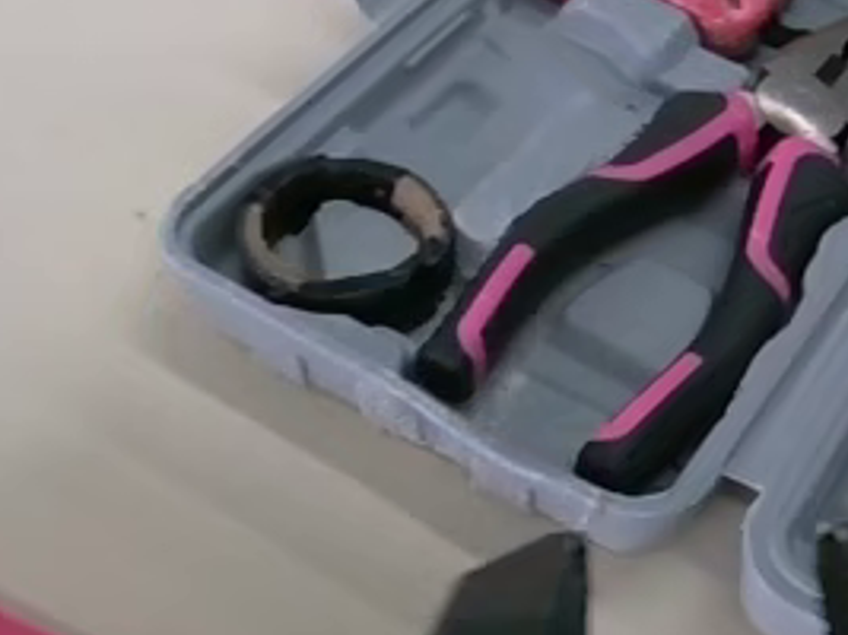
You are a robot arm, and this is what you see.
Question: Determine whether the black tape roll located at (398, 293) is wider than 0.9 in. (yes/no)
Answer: Yes

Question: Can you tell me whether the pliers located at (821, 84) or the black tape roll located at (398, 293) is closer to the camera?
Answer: The black tape roll

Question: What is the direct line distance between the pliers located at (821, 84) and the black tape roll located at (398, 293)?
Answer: 119 mm

